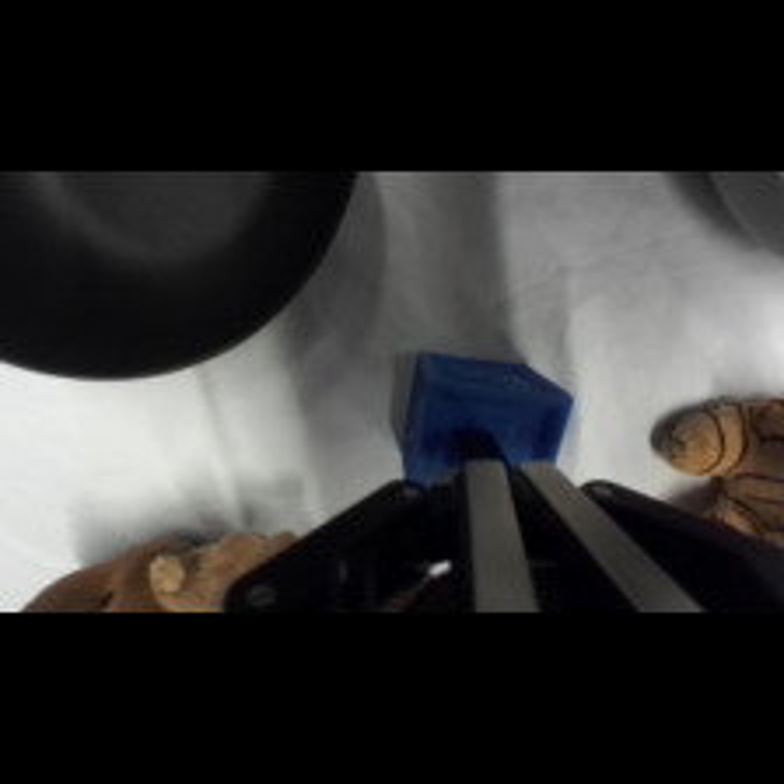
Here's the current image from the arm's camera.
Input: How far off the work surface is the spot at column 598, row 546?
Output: Its height is 13.2 cm.
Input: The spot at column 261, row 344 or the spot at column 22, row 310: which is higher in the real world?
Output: It's the spot at column 22, row 310.
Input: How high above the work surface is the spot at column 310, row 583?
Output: Its height is 13.4 cm.
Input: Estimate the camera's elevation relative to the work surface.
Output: The camera is at 20.1 cm.
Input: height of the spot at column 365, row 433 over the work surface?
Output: Its height is 0.0 cm.
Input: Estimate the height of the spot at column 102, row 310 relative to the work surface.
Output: Its height is 2.7 cm.
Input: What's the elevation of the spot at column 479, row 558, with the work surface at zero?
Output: It's 13.2 cm up.
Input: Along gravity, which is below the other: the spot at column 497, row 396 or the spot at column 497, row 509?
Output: It's the spot at column 497, row 396.
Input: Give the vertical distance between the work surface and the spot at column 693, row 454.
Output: It's 1.9 cm up.
